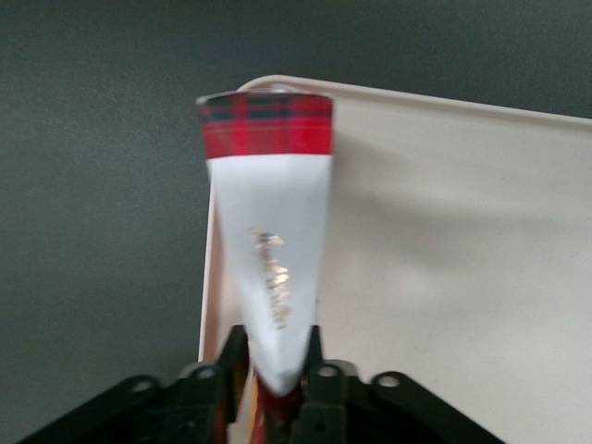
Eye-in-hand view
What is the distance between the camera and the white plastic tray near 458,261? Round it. 22 centimetres
